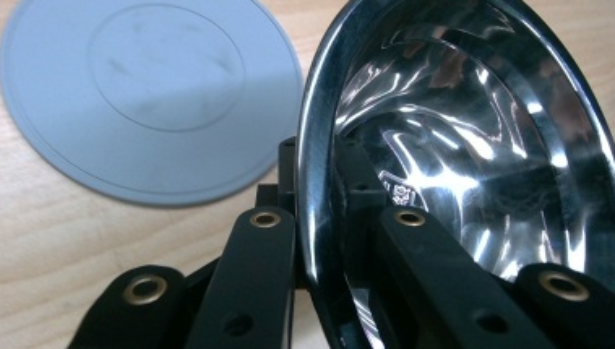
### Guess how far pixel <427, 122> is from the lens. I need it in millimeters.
176 mm

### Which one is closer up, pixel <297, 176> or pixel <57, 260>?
Pixel <297, 176>

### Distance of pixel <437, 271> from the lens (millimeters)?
62 mm

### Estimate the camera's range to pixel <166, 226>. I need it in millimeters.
173 mm

